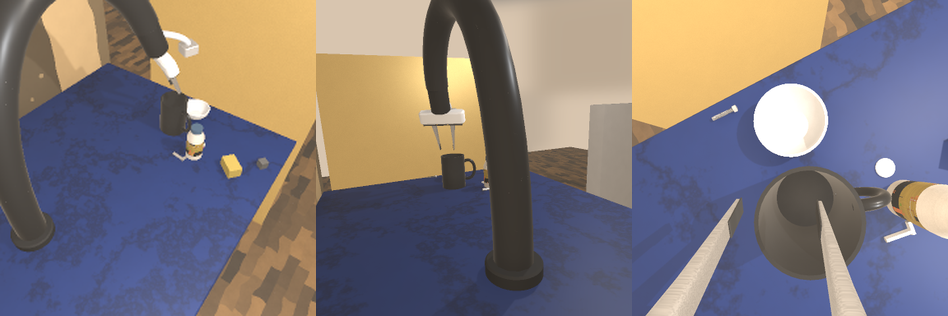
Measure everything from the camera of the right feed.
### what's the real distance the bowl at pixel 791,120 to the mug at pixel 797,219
4.9 inches

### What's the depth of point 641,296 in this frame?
9.0 inches

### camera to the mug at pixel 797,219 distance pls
8.6 inches

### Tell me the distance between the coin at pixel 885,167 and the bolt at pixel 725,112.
8.3 inches

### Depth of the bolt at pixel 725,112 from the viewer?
9.0 inches

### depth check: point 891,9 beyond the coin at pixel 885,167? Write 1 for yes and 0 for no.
1

